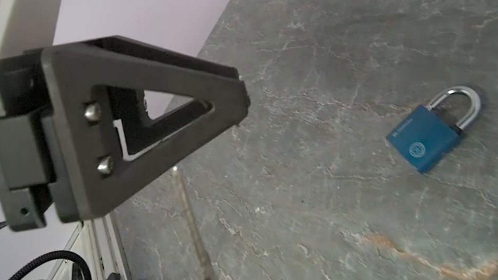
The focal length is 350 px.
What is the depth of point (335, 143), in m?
0.320
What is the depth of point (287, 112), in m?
0.385
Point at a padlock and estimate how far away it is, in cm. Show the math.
Position in the image: (423, 136)
Edges: (404, 157), (473, 90)
Size in pixels = sqrt((473 - 404)**2 + (157 - 90)**2) = 96 px
Physical size ~ 6.5 cm
Distance = focal length * physical size / size in pixels = 350 * 6.5 / 96 = 23.7 cm
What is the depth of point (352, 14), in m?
0.375
